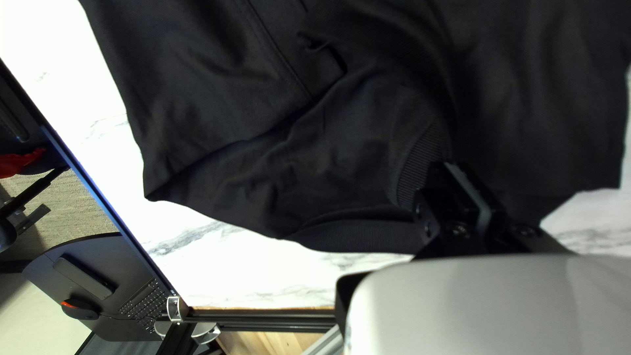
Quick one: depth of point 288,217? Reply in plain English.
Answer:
The distance from the camera to point 288,217 is 29.3 centimetres.
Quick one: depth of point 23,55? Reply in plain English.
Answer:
The distance from the camera to point 23,55 is 27.9 centimetres.
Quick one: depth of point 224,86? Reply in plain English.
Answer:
The distance from the camera to point 224,86 is 23.4 centimetres.
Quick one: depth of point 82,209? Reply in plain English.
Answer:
The distance from the camera to point 82,209 is 183.5 centimetres.
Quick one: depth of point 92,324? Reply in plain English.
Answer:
The distance from the camera to point 92,324 is 98.9 centimetres.
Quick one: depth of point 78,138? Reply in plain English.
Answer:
The distance from the camera to point 78,138 is 32.1 centimetres.
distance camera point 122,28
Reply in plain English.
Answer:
The camera is separated from point 122,28 by 23.5 centimetres.
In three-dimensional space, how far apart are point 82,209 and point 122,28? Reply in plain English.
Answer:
The straight-line distance between point 82,209 and point 122,28 is 194.2 centimetres.
